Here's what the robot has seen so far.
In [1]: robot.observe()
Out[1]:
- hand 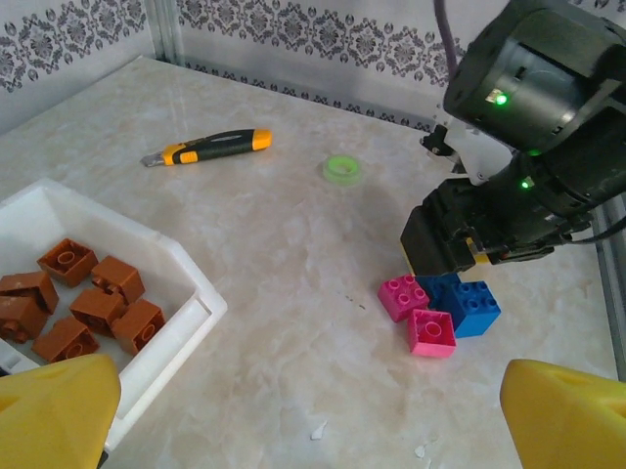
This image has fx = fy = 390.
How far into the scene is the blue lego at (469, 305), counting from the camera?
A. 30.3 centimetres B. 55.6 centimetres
A. 30.3 centimetres
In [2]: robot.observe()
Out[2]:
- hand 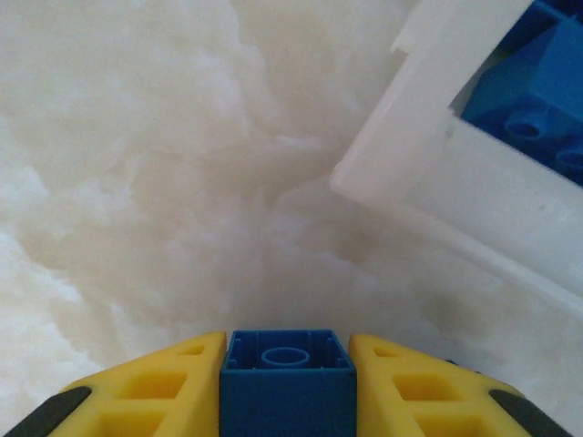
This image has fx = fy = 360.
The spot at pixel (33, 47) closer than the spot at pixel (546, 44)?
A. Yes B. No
B. No
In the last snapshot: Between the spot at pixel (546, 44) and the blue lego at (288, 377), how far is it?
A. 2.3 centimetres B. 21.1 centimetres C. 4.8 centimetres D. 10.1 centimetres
D. 10.1 centimetres
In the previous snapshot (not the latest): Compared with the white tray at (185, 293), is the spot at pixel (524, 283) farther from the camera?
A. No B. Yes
B. Yes
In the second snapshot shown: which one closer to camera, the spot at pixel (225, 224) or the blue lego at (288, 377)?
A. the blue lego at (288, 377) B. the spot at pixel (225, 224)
A. the blue lego at (288, 377)
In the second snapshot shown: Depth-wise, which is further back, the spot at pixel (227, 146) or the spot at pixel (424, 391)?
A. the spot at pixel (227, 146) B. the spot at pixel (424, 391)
A. the spot at pixel (227, 146)
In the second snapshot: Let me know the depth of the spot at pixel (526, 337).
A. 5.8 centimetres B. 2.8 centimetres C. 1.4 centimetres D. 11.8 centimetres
D. 11.8 centimetres
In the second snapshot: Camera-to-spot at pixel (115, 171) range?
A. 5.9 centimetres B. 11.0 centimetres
B. 11.0 centimetres
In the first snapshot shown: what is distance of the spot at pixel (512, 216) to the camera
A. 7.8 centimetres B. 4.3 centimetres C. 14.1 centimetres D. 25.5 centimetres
D. 25.5 centimetres
